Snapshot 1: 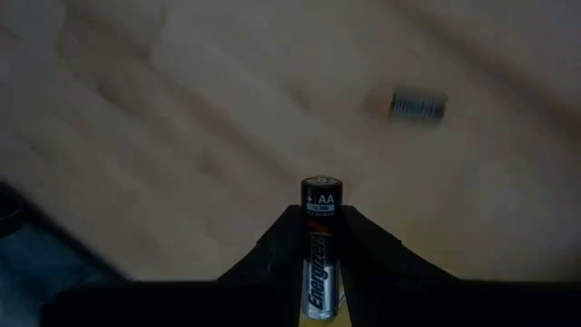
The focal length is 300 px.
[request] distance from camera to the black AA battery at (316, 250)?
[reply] Somewhere near 0.097 metres.
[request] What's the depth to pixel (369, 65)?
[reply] Maybe 0.197 metres.
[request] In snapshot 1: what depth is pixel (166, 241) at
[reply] 0.276 metres, roughly.
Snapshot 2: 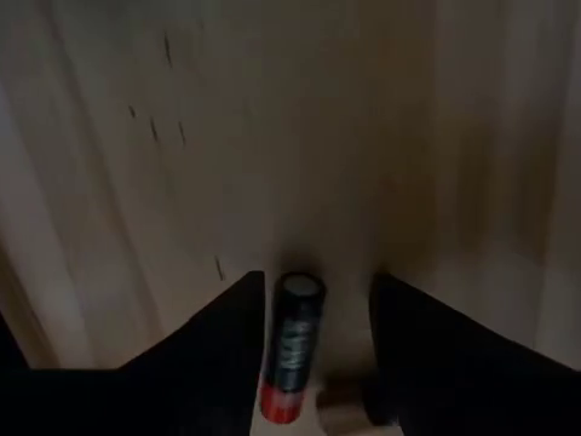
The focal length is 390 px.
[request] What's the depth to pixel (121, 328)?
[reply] 0.123 metres.
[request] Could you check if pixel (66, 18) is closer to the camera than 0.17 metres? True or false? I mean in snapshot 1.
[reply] false
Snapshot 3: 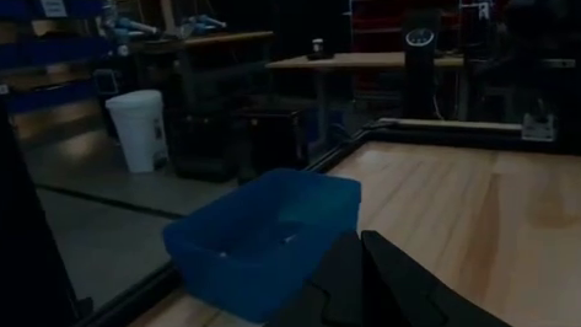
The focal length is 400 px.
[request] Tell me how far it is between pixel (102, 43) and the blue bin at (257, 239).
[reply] About 4.311 metres, straight-line.
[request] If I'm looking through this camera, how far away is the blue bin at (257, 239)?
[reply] 0.452 metres.
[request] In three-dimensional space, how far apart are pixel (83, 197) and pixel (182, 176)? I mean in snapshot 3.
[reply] Straight line: 0.701 metres.
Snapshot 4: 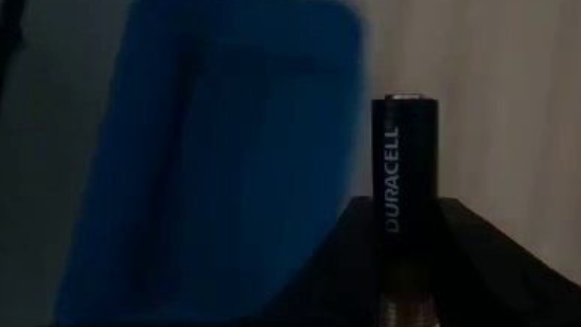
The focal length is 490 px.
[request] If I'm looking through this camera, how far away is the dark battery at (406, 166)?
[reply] The camera is 0.092 metres from the dark battery at (406, 166).
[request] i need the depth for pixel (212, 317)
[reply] I'd say 0.290 metres.
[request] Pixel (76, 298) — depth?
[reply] 0.256 metres or so.
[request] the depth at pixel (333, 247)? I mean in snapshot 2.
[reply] It's 0.097 metres away.
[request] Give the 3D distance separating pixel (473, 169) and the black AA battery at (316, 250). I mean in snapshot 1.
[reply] I'd say 0.156 metres.
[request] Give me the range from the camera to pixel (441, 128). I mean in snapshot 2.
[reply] Roughly 0.081 metres from the viewpoint.
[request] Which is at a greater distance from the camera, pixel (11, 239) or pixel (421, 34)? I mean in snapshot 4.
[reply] I think pixel (11, 239).
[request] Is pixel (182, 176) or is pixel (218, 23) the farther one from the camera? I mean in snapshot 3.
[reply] Pixel (218, 23), by depth.
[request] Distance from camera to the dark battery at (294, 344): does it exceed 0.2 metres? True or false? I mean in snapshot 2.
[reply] false
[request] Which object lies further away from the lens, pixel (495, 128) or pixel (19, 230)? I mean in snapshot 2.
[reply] Farther: pixel (19, 230)
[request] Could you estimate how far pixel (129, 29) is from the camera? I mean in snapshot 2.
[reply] I'd estimate 0.085 metres.
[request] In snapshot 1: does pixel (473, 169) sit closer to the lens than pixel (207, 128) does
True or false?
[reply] true
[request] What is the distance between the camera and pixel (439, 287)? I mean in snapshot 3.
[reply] Close to 0.069 metres.
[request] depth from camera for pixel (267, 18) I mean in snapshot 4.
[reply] It's roughly 0.262 metres from the lens.
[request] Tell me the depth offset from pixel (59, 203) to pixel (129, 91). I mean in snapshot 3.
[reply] Estimated 0.835 metres.
